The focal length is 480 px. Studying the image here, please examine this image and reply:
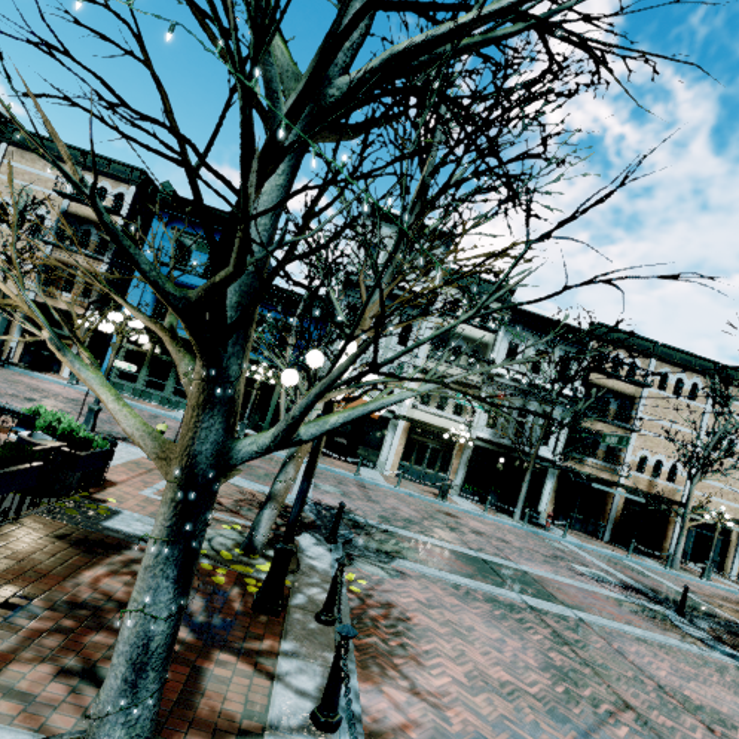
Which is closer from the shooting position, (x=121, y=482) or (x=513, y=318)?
(x=121, y=482)

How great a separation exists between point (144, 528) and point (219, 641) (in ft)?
10.4

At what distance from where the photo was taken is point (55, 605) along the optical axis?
189 inches

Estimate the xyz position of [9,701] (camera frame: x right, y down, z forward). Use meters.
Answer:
(-2.69, 2.48, 3.48)

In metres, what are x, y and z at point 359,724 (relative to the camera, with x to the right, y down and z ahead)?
(-0.10, 3.32, 4.38)

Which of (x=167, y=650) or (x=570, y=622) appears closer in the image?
(x=167, y=650)

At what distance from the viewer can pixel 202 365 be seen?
8.67ft

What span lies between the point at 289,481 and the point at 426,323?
20.0 metres

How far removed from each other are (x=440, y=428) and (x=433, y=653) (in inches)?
791

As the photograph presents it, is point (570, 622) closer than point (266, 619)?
No

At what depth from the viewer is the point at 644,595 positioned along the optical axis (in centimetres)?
1553

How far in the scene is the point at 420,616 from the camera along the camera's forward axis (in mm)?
7859

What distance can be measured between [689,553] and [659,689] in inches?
975

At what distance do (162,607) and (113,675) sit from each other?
0.46 metres

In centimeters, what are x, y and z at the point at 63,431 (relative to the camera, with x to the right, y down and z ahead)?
(-512, 106, 787)

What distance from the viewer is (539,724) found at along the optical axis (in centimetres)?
566

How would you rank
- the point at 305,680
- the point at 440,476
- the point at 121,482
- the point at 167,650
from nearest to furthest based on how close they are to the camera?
the point at 167,650, the point at 305,680, the point at 121,482, the point at 440,476

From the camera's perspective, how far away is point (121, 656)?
2.56 metres

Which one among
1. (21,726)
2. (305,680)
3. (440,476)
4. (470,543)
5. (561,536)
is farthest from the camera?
(440,476)

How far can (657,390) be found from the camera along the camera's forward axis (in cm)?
2810

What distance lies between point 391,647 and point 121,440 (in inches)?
437

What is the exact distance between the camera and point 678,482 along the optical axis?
27920 mm

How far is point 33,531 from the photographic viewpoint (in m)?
6.29
